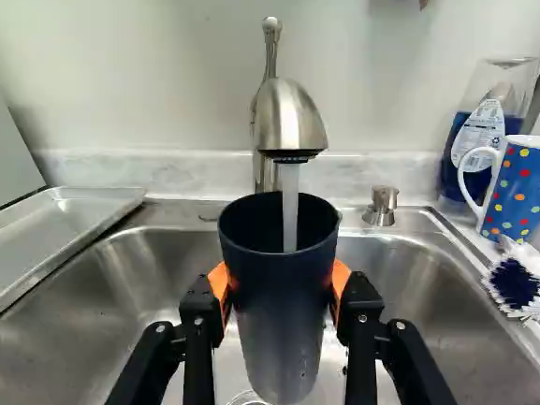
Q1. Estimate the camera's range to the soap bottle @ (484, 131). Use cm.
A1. 33.3

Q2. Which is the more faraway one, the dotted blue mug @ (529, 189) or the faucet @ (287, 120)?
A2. dotted blue mug

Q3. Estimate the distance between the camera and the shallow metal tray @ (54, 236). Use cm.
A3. 44.1

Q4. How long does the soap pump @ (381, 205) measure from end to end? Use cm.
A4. 6.8

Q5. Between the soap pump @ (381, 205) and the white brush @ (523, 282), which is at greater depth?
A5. soap pump

